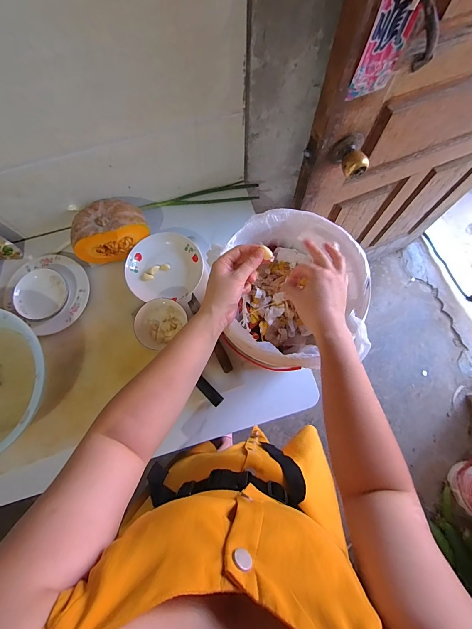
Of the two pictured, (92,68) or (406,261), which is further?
(406,261)

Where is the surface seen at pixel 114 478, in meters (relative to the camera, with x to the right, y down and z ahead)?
(-0.130, 0.176, 0.335)

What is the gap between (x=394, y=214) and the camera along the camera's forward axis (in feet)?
3.622

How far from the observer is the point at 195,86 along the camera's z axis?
1.919ft

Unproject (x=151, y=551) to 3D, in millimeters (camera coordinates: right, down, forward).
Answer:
(-68, 190, 251)

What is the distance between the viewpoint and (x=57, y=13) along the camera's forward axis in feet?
1.421

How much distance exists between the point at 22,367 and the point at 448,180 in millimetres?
1324

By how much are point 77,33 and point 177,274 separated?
45.8 centimetres

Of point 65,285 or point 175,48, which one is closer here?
point 175,48

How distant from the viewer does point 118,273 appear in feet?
2.488

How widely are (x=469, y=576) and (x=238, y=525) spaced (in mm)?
1329

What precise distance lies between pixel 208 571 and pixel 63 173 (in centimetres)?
76.2

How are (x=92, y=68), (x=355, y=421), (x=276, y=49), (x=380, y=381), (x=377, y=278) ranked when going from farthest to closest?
1. (x=377, y=278)
2. (x=380, y=381)
3. (x=276, y=49)
4. (x=92, y=68)
5. (x=355, y=421)

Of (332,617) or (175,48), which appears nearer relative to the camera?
(332,617)

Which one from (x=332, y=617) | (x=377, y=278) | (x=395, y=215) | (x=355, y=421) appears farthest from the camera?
(x=377, y=278)

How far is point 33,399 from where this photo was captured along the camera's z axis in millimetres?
595

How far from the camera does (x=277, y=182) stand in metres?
0.953

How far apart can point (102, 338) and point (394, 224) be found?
3.644 feet

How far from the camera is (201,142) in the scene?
70.7cm

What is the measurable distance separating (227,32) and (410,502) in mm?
714

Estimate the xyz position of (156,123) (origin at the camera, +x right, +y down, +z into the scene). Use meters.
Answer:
(-0.162, -0.389, 0.637)

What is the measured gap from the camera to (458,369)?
4.590 feet

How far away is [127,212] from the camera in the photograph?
2.368ft
